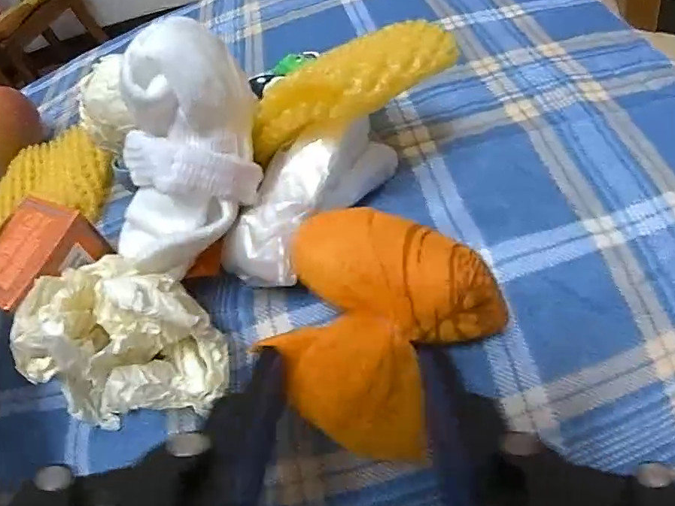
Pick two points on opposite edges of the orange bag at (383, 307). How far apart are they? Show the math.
True size ≈ 6.0 cm
Endpoints: (313, 423), (431, 229)
Apparent size = sqrt((431 - 313)^2 + (423 - 229)^2) = 227 px
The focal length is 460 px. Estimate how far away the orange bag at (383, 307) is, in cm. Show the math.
Distance from the camera = focal length * true size / apparent size = 460 * 6.0 / 227 = 12.2 cm
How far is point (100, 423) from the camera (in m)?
0.135
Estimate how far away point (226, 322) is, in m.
0.151
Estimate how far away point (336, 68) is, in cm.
12.3
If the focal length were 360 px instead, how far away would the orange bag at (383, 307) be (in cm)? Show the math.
Distance from the camera = focal length * true size / apparent size = 360 * 6.0 / 227 = 9.5 cm
